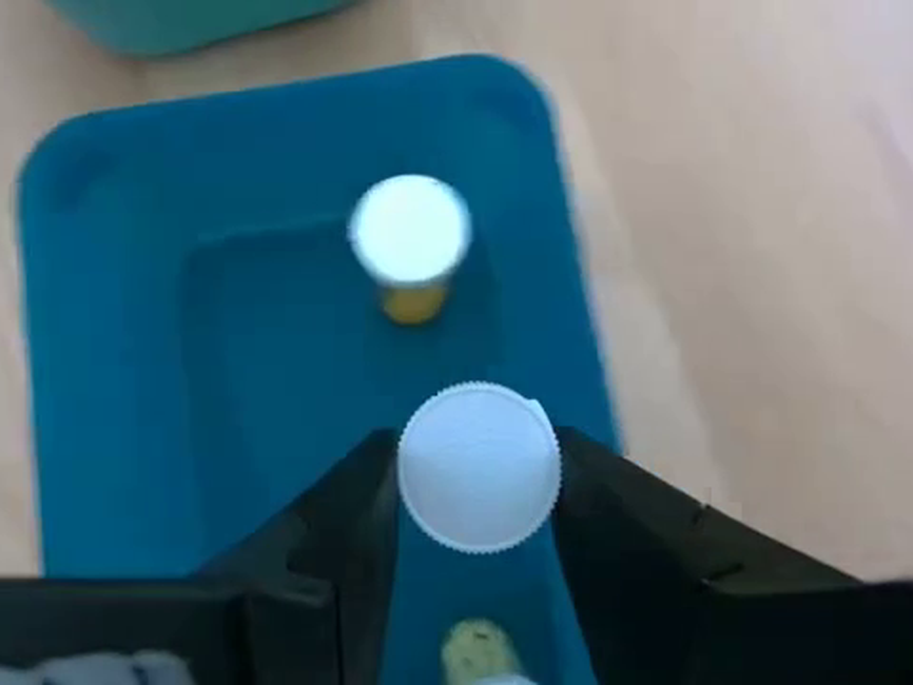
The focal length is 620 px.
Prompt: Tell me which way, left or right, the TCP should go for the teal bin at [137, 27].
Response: left

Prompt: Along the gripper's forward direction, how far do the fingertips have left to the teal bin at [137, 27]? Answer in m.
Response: 0.119 m

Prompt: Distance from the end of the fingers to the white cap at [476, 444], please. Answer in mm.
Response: 13 mm

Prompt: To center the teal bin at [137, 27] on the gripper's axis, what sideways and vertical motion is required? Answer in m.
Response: left 0.097 m, up 0.082 m

